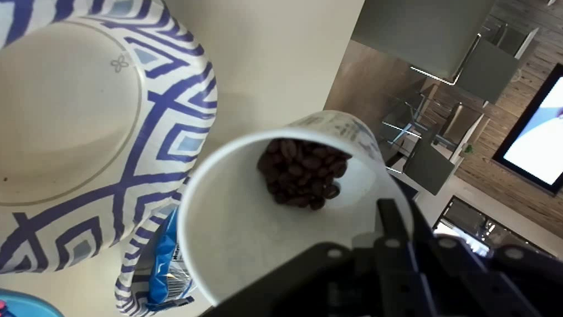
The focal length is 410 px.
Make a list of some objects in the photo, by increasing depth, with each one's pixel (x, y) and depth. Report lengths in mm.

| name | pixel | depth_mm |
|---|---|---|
| coffee bean | [317, 186] | 223 |
| coffee bean | [332, 190] | 231 |
| blue snack package | [169, 280] | 324 |
| gray chair | [425, 165] | 3390 |

